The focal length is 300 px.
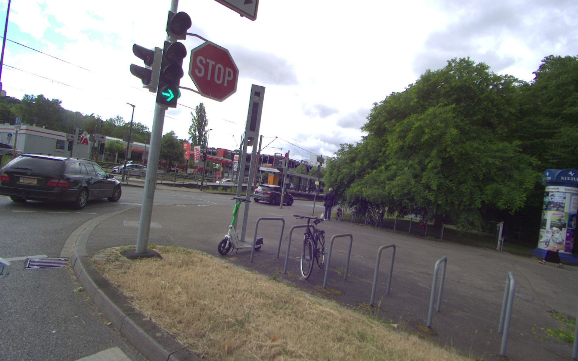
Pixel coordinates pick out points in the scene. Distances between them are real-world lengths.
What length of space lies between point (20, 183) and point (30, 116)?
3705 inches

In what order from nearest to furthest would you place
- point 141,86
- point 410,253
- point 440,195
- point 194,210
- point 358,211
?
point 141,86, point 410,253, point 194,210, point 440,195, point 358,211

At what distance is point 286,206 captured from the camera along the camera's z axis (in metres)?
22.4

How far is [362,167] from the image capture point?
19.0 m

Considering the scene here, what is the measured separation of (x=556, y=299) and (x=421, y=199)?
762 centimetres

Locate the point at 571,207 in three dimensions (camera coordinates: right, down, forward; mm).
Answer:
(12500, 790, 13216)

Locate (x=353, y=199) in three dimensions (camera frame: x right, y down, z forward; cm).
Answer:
(371, 64, 1733)

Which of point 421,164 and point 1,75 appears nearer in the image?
point 421,164

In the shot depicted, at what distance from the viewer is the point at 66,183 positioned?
8.27 metres

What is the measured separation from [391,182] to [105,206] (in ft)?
41.3

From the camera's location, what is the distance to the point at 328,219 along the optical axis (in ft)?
54.8

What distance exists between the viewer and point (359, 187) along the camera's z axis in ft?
56.1

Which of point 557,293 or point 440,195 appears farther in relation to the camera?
point 440,195

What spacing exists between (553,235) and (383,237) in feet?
21.9

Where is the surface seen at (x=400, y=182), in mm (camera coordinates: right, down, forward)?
(5637, -301, 15251)

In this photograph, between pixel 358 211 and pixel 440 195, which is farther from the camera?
pixel 358 211

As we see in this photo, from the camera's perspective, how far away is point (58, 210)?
28.3 feet

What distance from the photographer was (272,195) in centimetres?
2309

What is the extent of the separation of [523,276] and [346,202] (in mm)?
10526

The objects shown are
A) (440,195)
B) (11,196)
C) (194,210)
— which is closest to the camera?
(11,196)

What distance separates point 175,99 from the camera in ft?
14.5

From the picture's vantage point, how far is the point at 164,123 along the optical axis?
4.69 m

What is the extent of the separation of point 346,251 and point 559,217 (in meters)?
11.4
